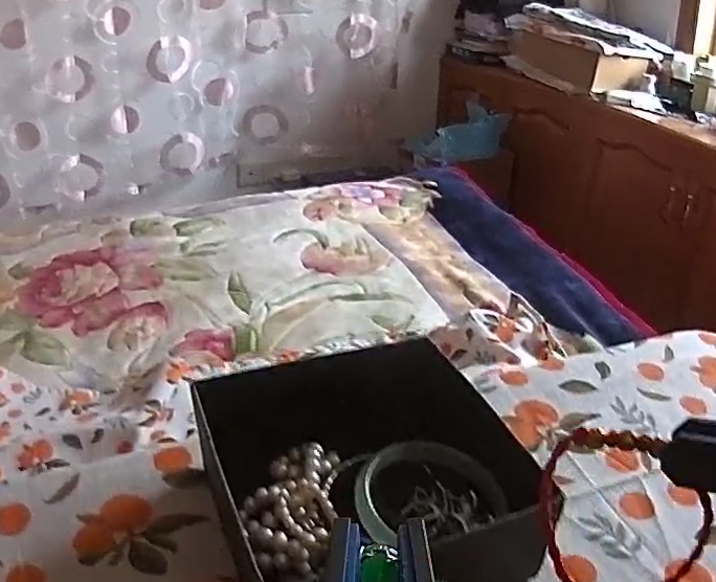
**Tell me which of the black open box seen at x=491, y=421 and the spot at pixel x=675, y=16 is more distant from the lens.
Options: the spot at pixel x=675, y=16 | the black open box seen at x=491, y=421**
the spot at pixel x=675, y=16

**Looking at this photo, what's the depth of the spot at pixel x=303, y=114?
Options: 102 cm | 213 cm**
213 cm

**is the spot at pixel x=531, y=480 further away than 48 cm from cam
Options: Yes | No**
No

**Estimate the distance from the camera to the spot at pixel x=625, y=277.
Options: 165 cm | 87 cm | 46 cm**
165 cm

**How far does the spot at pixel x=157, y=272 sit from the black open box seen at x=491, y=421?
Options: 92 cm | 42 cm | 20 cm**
92 cm

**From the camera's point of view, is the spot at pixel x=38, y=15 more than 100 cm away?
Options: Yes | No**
Yes

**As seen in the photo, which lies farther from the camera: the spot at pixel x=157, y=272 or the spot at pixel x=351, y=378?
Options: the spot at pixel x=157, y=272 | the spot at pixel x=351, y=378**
the spot at pixel x=157, y=272

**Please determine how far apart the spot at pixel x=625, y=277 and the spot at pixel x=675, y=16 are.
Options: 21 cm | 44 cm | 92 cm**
92 cm

